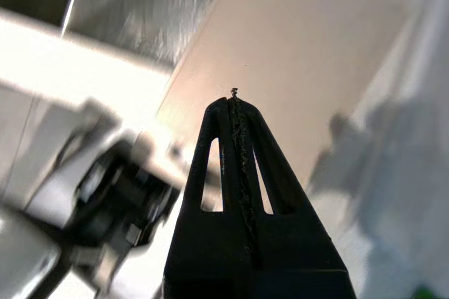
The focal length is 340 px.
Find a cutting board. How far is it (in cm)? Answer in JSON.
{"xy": [294, 39], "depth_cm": 46.9}
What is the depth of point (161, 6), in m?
0.752
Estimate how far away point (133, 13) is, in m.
0.765
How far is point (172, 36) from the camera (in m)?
0.749
